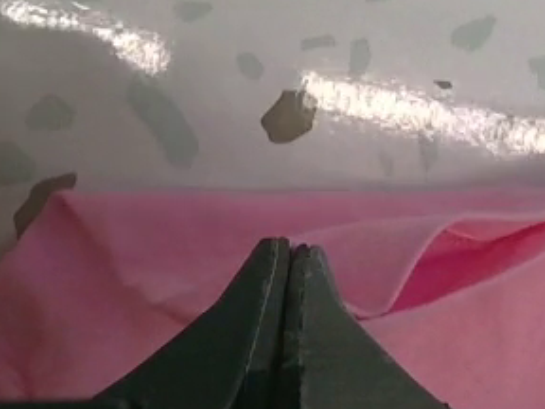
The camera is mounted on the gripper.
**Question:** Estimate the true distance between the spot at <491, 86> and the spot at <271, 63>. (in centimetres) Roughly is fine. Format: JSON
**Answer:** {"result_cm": 7}

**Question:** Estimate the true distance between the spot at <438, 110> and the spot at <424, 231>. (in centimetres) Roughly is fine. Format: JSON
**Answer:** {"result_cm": 4}

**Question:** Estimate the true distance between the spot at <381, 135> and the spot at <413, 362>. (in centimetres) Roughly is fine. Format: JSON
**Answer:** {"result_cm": 7}

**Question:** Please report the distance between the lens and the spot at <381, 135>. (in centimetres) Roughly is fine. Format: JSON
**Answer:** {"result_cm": 23}

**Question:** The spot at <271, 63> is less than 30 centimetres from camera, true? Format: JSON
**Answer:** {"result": true}

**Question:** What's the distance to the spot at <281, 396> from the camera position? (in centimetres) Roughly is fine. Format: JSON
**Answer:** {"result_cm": 8}

